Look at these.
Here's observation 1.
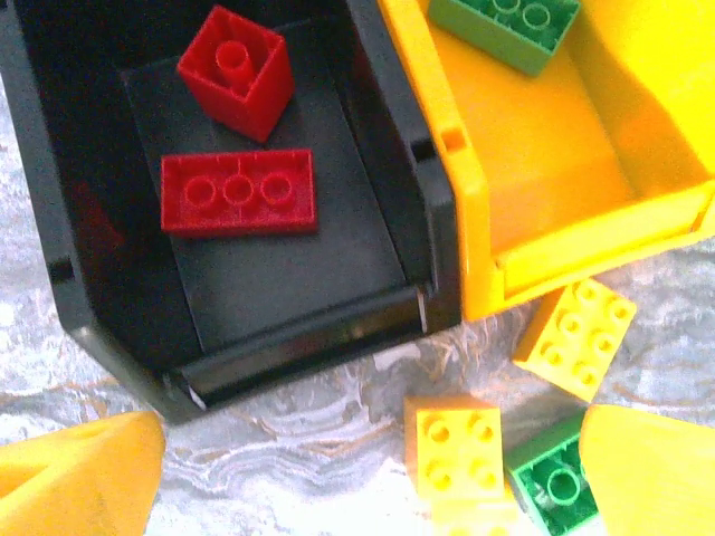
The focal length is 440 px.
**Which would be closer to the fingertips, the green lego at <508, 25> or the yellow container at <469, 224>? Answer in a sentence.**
The yellow container is nearer.

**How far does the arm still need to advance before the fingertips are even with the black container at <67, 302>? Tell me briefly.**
About 1.5 inches along the axis.

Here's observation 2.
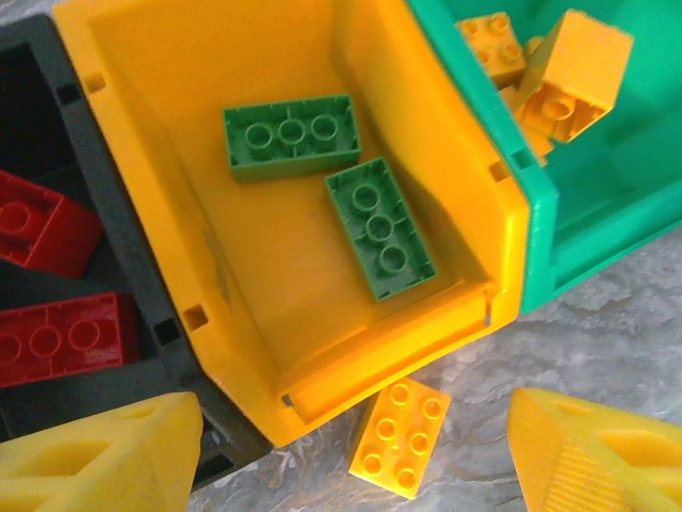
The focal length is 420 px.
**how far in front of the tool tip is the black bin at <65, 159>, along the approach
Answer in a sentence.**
That'd be 5.5 inches.

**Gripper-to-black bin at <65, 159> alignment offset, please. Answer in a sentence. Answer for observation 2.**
That's 5.7 inches to the left and 1.0 inches up.

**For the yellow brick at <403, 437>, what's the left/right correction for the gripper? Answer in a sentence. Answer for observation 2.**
It comes to 0.9 inches to the right.

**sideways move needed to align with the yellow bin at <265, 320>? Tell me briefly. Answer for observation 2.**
Looks like 1.7 inches to the left.

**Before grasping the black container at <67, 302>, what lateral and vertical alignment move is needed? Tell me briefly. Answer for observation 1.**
Just 3.4 inches to the left and 0.4 inches up.

